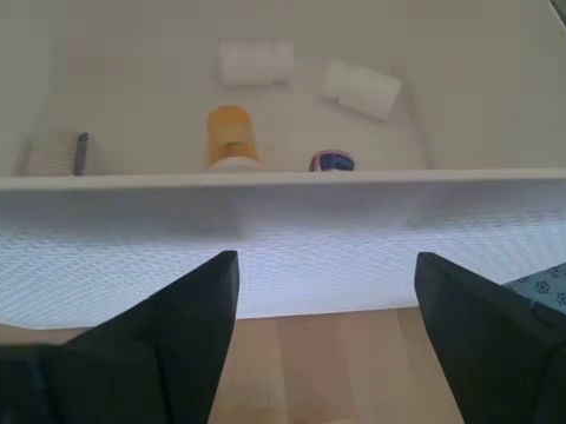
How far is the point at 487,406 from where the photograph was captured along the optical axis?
2.77 inches

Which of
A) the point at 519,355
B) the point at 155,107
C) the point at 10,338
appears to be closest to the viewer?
the point at 519,355

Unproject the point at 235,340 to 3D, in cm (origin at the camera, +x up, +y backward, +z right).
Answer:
(-9.3, -27.6, -3.4)

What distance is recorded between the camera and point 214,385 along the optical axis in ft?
0.29

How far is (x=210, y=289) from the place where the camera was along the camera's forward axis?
3.37 inches

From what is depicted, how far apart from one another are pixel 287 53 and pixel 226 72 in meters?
0.06

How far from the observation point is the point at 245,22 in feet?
1.40

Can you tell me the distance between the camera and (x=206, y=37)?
1.347 ft

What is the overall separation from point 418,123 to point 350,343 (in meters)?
0.22

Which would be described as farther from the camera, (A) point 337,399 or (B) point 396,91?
(B) point 396,91

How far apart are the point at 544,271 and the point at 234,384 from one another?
0.780ft

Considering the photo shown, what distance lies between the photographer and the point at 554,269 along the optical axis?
28.1cm

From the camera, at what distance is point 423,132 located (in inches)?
13.98

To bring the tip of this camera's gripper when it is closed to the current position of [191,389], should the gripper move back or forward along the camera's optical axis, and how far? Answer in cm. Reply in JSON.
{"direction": "back", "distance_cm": 3.2}

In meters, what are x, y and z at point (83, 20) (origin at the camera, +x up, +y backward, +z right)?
(0.200, -0.401, -0.208)

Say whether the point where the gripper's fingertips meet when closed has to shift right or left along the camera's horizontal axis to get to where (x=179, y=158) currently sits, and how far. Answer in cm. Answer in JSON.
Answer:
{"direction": "left", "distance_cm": 10.3}

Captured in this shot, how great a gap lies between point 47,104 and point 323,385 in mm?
337

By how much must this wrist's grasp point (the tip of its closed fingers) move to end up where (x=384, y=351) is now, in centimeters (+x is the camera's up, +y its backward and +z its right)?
(-8.5, -17.2, 6.2)

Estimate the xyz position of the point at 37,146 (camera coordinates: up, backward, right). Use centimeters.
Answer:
(5.4, -31.8, -20.2)

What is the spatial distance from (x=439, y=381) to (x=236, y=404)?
0.15m

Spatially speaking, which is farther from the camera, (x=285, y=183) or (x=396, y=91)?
(x=396, y=91)

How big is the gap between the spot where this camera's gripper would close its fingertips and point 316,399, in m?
0.19

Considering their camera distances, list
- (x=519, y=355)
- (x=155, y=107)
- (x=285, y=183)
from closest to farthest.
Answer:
(x=519, y=355) < (x=285, y=183) < (x=155, y=107)

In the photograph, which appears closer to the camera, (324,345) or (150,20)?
(324,345)

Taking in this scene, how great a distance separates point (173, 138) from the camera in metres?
0.35

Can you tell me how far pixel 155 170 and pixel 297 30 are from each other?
234 mm

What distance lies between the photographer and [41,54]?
355 mm
